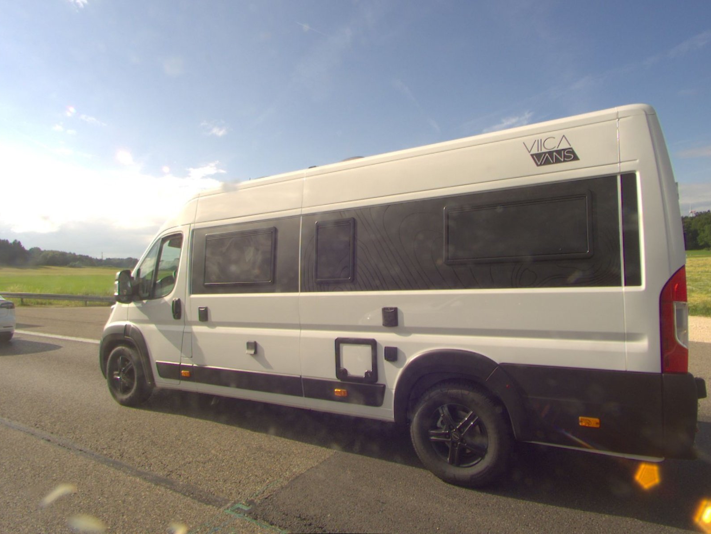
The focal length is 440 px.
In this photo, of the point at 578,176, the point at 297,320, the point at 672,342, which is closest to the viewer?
the point at 672,342

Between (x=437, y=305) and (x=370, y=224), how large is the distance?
2.85 ft

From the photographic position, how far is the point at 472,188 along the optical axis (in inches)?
126

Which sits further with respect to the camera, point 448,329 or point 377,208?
point 377,208

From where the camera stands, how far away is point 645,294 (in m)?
2.62

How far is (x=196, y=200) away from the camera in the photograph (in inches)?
184

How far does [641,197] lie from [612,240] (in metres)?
0.27

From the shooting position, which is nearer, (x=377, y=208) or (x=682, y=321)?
(x=682, y=321)

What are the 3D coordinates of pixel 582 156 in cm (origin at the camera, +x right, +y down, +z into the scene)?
(144, -67, 286)

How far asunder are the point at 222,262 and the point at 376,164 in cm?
218

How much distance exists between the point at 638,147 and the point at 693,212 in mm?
471

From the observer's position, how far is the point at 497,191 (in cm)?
309

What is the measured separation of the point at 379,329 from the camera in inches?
135

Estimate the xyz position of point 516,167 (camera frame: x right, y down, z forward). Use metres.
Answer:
(1.11, -0.65, 3.08)

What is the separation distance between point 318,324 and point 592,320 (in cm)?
203

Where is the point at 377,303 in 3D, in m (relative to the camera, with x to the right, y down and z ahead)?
(0.16, 0.28, 3.45)

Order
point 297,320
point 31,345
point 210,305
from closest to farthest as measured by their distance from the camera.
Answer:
point 297,320
point 210,305
point 31,345

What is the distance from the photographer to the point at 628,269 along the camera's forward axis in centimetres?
265

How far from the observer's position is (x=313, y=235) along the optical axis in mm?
3746

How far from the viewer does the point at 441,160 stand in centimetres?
331

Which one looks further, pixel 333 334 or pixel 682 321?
pixel 333 334

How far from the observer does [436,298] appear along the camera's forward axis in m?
3.20

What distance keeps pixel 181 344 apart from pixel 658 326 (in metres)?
4.12
